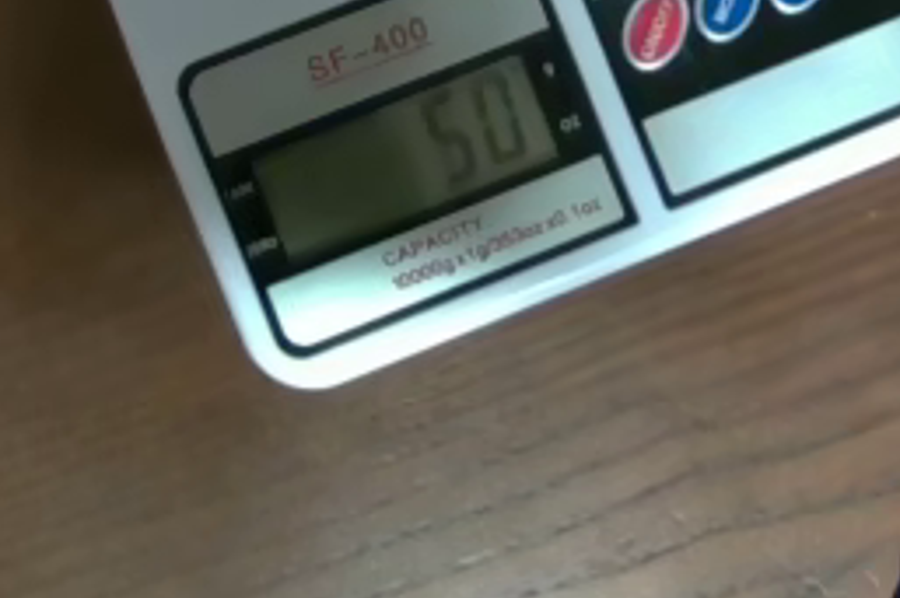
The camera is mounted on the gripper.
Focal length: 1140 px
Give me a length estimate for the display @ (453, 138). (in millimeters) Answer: Around 51 mm, longest side.
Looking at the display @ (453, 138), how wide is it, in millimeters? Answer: It measures about 21 mm.
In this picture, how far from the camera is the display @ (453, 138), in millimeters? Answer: I'd say 204 mm.
